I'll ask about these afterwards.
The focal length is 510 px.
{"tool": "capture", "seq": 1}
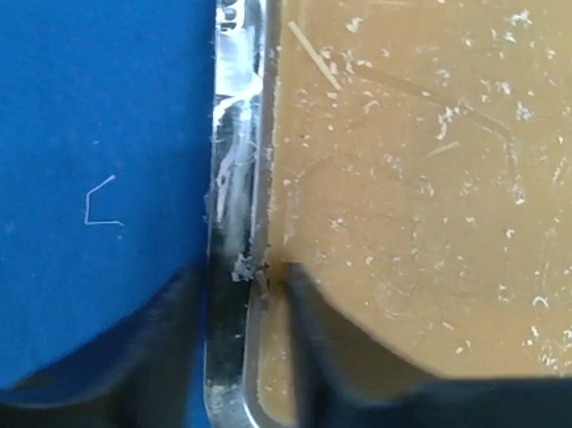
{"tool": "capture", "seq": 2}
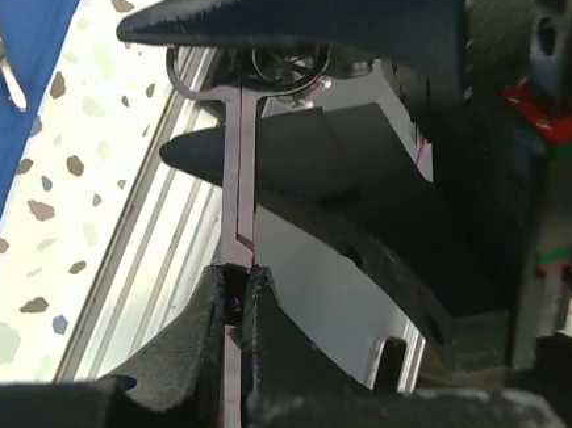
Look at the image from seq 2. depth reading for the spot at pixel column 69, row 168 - 36.1 cm
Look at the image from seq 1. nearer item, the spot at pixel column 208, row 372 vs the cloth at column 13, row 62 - the cloth at column 13, row 62
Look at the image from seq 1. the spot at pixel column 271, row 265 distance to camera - 15.2 cm
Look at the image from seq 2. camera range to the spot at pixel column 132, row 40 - 14.3 cm
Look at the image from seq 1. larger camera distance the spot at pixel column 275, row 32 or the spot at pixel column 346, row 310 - the spot at pixel column 346, row 310
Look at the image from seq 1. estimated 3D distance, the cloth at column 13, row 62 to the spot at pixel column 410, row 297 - 13.1 cm
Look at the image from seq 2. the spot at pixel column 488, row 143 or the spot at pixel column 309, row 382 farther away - the spot at pixel column 488, row 143
